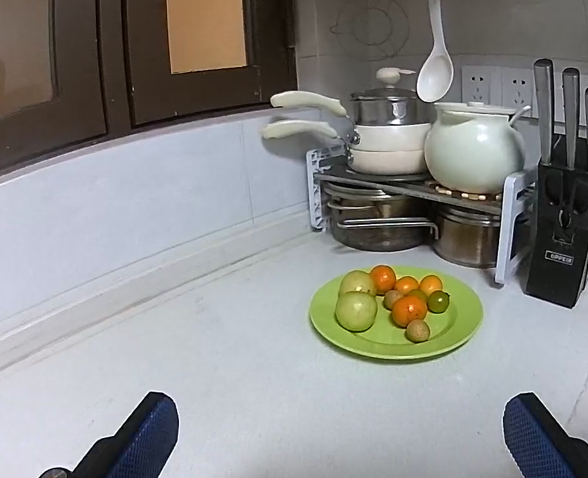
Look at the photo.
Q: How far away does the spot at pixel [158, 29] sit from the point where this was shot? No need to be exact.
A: 59 centimetres
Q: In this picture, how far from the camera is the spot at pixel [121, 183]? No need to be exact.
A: 56 centimetres
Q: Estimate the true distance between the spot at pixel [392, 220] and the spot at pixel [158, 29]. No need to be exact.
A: 52 centimetres
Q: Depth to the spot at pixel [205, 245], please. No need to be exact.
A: 67 centimetres
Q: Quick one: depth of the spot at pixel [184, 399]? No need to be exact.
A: 39 centimetres
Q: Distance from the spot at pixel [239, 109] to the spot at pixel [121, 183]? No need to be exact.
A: 28 centimetres
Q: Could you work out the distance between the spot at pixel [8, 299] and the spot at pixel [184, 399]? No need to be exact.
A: 33 centimetres
